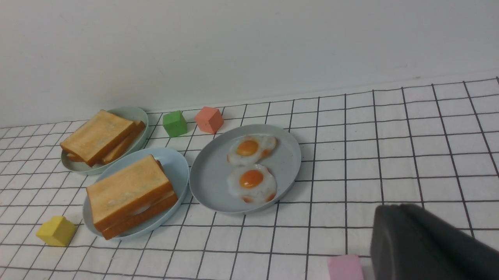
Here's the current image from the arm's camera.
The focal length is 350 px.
How wide should I open the fingers to get around the yellow block at 57,230? Give it in cm. Just the number. 4.8
How far is the slice at 98,136 from the blue plate at 170,158? Give it in cm. Just the number. 17.1
